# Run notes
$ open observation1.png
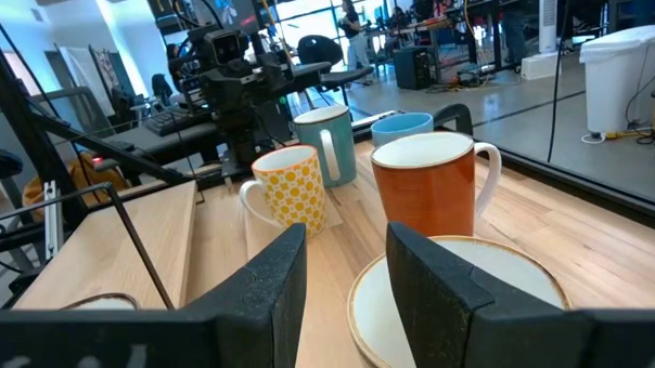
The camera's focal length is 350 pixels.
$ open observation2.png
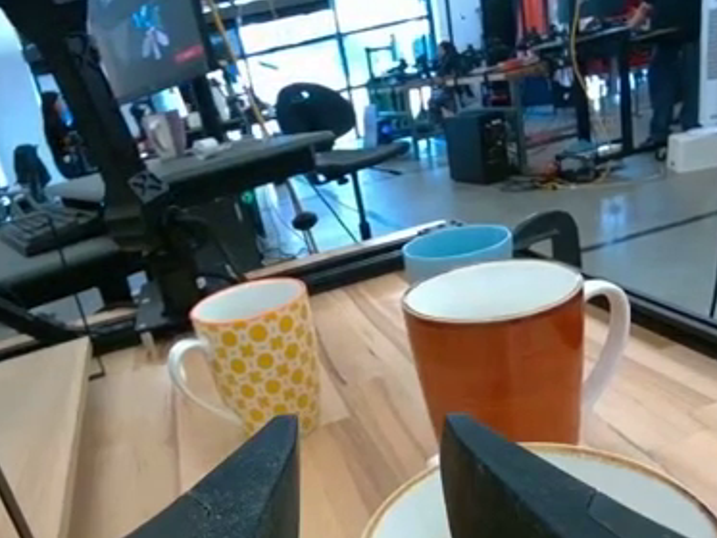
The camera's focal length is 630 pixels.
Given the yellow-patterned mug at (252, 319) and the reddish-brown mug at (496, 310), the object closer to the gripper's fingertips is the reddish-brown mug.
